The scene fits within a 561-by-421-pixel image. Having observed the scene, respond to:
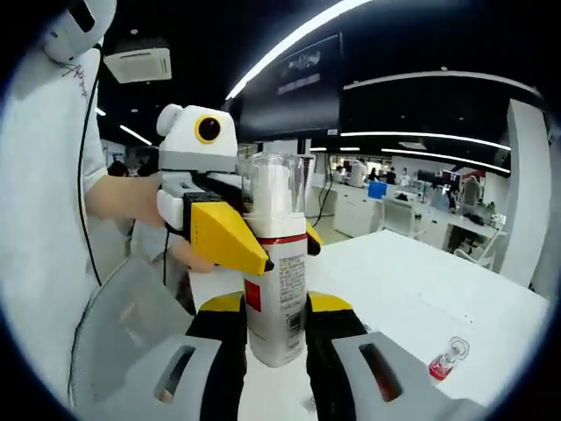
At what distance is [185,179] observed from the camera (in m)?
0.142

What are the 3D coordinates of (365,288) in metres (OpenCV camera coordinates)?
(0.277, 0.241, 0.502)

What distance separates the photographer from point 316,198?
4033 millimetres

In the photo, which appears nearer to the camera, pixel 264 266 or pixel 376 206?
pixel 264 266

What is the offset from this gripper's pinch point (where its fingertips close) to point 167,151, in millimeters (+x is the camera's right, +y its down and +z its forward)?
(-109, -109, 11)

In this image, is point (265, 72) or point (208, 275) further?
point (265, 72)

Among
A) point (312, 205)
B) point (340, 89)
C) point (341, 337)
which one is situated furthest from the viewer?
point (312, 205)

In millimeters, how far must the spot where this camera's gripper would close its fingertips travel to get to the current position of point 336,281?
482

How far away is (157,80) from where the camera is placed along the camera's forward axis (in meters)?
1.963

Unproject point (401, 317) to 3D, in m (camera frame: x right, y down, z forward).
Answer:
(0.330, 0.281, 0.347)

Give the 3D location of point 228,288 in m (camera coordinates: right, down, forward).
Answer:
(-0.138, 0.219, 0.482)

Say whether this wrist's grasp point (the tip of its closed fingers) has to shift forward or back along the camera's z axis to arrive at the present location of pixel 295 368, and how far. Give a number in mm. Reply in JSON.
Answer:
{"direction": "forward", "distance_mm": 120}

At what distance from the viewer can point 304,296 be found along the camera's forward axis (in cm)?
9.2

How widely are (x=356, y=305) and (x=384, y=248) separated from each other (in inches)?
19.47

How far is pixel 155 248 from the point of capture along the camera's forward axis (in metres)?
0.479

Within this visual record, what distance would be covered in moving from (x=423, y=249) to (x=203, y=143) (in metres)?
1.107

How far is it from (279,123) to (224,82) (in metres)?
2.999

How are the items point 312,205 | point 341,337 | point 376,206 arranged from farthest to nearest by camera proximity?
point 312,205 → point 376,206 → point 341,337

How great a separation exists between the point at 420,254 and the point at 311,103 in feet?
2.813

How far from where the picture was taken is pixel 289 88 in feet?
1.771

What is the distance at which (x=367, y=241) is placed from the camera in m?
0.896

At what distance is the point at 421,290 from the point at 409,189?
5703mm

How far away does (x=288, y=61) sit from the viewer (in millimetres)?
527

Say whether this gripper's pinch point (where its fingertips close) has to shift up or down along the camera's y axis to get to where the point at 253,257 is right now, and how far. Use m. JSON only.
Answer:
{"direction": "up", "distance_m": 0.037}

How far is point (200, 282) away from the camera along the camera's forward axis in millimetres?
489

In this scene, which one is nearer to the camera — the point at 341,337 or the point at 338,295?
the point at 341,337

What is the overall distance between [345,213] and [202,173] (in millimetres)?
3097
